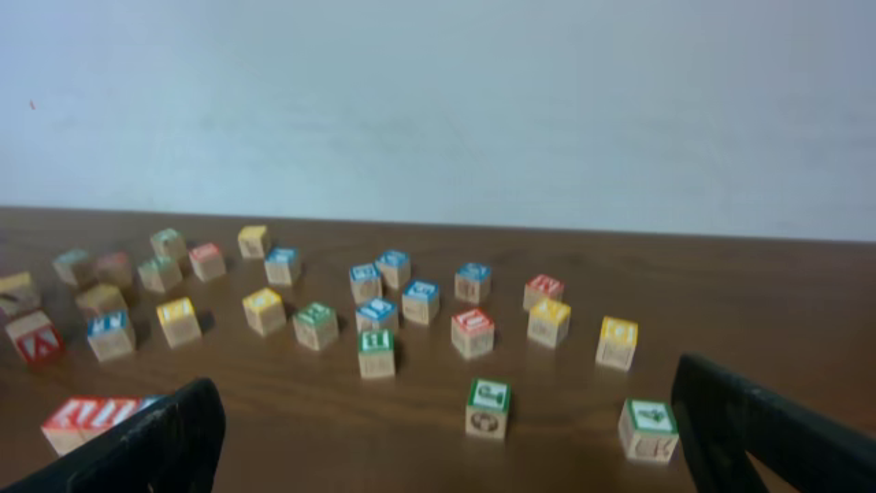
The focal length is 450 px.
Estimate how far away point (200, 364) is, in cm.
41.2
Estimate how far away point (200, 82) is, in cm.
60.0
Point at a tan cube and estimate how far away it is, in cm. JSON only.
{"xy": [178, 317], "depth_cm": 42.6}
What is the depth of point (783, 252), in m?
0.569
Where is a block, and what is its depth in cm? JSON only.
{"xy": [646, 425], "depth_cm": 31.3}
